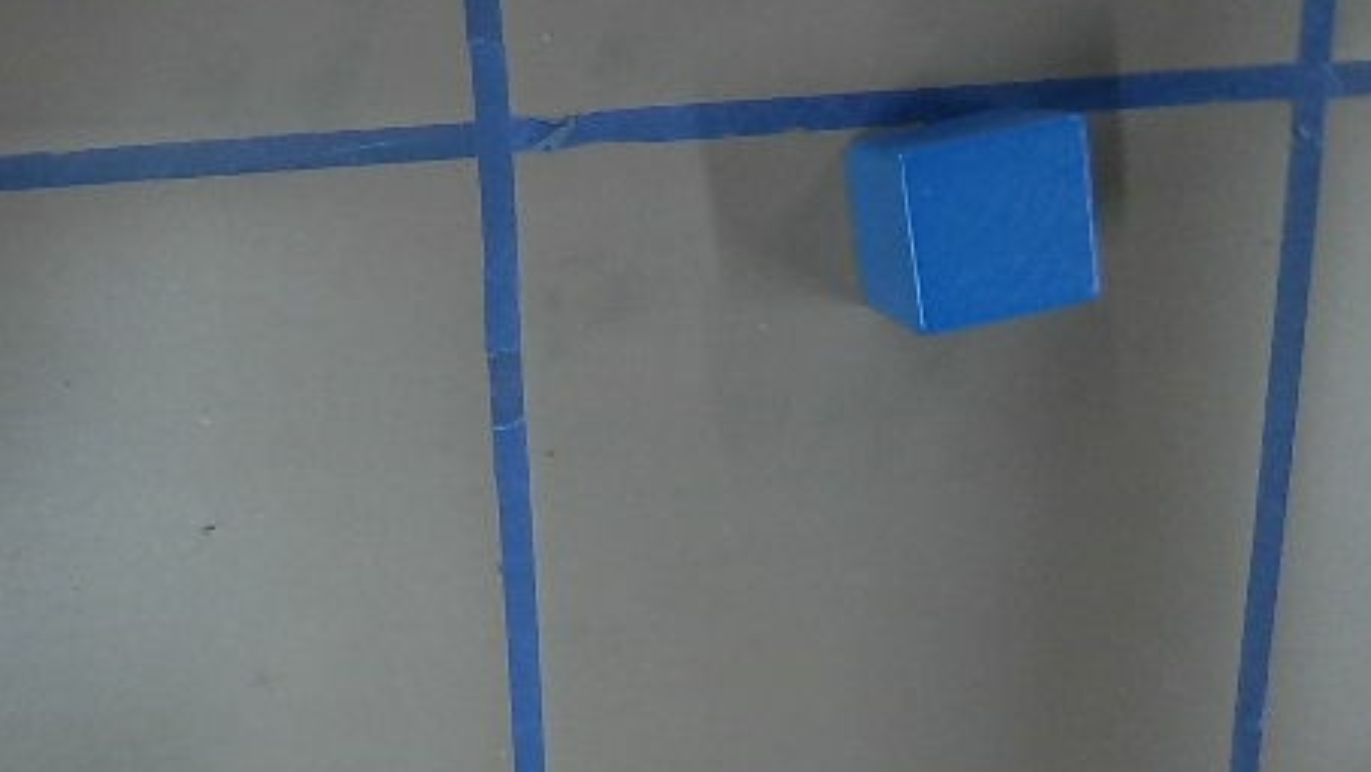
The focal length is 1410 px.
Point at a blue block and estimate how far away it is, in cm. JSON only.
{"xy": [976, 222], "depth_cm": 36.2}
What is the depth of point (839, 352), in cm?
42.1
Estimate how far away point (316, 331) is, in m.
0.413
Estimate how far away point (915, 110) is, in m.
0.402
